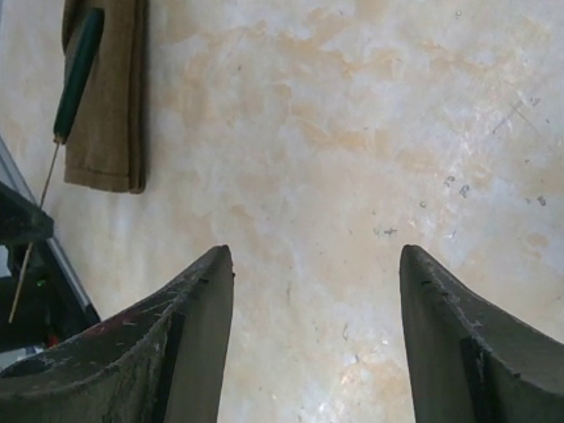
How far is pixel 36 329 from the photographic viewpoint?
0.49 metres

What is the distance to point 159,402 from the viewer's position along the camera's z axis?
84mm

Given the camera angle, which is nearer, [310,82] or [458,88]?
[458,88]

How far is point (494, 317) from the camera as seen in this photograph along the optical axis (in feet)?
0.31

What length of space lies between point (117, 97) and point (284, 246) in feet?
0.50

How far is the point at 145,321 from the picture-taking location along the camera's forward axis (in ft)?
0.32

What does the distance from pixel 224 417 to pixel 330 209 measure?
0.15 m

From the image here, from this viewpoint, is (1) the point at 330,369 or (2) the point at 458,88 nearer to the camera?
(2) the point at 458,88

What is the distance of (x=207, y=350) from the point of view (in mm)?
116

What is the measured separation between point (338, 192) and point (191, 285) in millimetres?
139

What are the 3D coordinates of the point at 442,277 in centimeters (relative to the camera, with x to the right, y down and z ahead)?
(3.3, 1.4, 11.6)

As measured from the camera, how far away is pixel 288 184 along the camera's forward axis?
0.27 m

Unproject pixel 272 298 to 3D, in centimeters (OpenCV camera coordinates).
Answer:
(-0.4, 4.3, 28.6)

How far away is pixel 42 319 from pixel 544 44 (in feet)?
1.46

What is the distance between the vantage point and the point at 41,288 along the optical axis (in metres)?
0.49

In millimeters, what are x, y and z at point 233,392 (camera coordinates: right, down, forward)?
(-26, 99, 320)

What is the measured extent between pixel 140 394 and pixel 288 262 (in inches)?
7.85

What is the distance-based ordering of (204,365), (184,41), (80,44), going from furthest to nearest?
(80,44) → (184,41) → (204,365)

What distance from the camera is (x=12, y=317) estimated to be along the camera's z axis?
1.557 feet

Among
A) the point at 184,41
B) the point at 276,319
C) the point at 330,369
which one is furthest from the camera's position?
the point at 184,41

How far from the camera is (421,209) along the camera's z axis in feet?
0.69

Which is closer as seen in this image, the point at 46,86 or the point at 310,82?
the point at 310,82

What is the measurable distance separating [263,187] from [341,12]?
0.09 m
